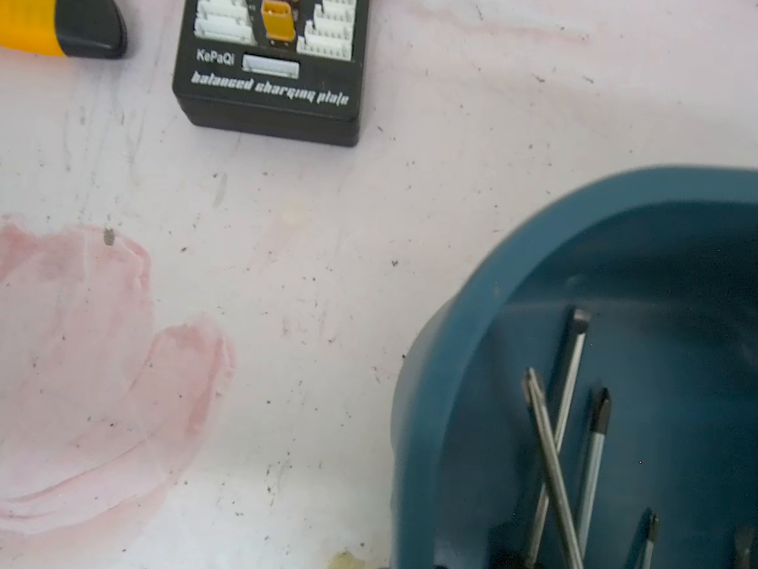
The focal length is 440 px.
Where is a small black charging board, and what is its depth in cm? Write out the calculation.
Position in the image: (272, 35)
Edges: (180, 38), (364, 53)
Span in pixels = sqrt((364 - 180)**2 + (53 - 38)**2) = 185 px
Physical span ~ 6.7 cm
Distance = focal length * physical span / span in pixels = 440 * 6.7 / 185 = 15.9 cm
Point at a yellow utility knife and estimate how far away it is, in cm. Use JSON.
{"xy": [27, 5], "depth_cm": 15.8}
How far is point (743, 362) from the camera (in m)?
0.150
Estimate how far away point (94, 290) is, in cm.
16.2
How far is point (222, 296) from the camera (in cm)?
16.5
